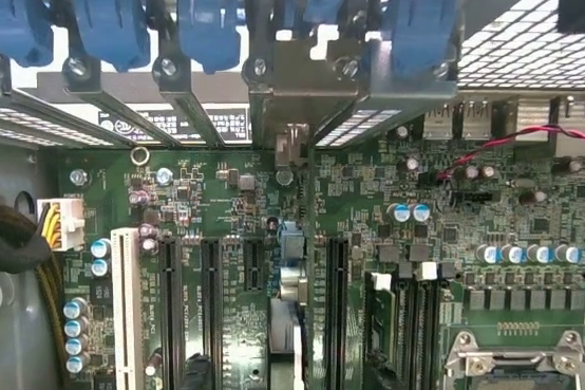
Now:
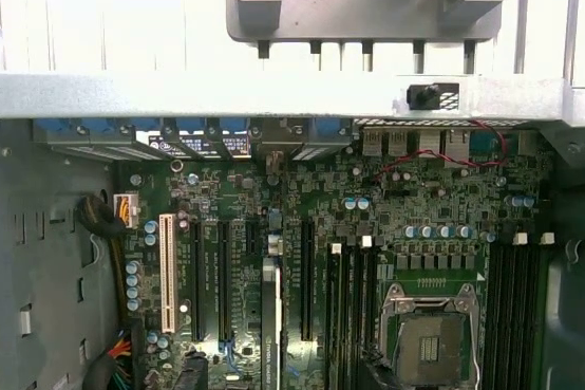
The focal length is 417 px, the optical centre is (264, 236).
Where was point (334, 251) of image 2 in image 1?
[379, 285]
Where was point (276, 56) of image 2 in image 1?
out of view
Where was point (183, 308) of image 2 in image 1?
[149, 368]
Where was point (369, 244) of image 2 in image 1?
[432, 275]
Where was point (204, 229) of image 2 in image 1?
[181, 251]
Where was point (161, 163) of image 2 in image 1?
[116, 152]
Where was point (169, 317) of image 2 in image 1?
[128, 384]
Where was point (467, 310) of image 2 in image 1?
[572, 370]
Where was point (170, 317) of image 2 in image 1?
[129, 384]
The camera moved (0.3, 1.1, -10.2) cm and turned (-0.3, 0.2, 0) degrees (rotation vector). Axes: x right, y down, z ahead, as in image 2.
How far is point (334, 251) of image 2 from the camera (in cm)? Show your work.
Match in image 1: (379, 285)
Lens distortion: small
With the camera's turn undone = (379, 285) rotated by (0.3, -0.2, 0) degrees = (377, 283)
Shift in x = 377 - 334 = 43 px
Pixels from centre = 377 - 264 = 113 px
Depth = (focal length * move right - pixels from centre * move ahead) / shift = (417 * 0.3 - 113 * (-10.2)) / 43 = (125.1 - (-1152.6)) / 43 = 1277.7 / 43 = 29.7 cm
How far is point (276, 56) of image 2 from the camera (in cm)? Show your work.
Match in image 1: out of view, so can't triangulate
Depth ~ 31.5 cm
